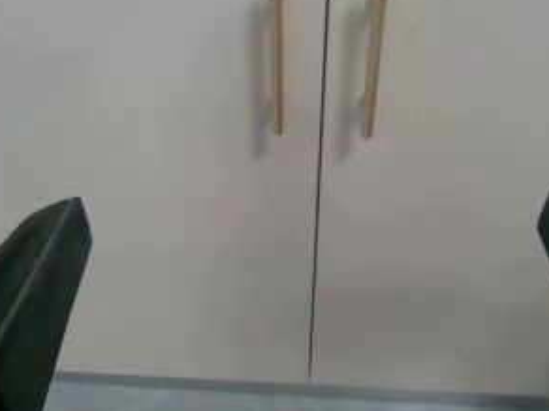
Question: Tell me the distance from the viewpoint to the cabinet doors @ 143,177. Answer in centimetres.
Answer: Roughly 63 centimetres from the viewpoint.

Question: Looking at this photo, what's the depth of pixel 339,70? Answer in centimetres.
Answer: Somewhere near 54 centimetres.

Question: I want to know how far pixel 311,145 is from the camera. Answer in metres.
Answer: Somewhere near 0.59 metres.

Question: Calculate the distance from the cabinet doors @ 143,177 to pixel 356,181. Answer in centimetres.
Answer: It comes to 22 centimetres.

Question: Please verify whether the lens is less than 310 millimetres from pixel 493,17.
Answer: No

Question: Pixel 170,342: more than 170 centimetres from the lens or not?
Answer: No

